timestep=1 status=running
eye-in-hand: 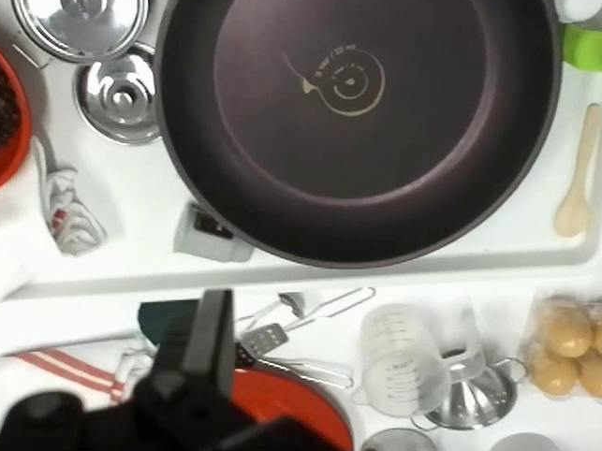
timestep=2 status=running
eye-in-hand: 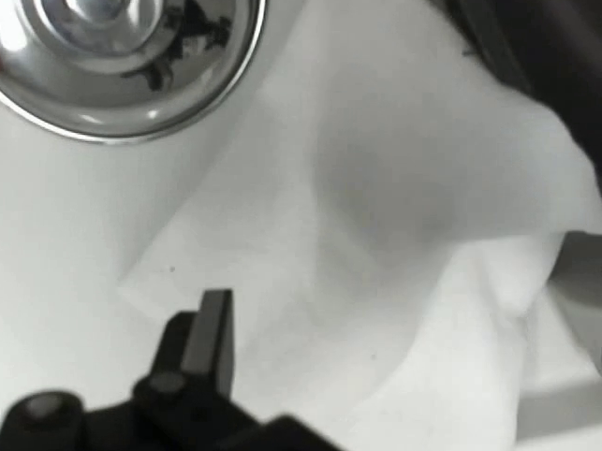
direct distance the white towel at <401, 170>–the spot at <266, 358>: 0.082 metres
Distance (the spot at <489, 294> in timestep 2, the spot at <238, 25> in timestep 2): 0.122 metres
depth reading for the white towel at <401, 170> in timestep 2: 0.219 metres
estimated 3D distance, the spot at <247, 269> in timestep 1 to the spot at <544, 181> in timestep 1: 0.287 metres
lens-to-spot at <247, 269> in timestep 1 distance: 0.666 metres
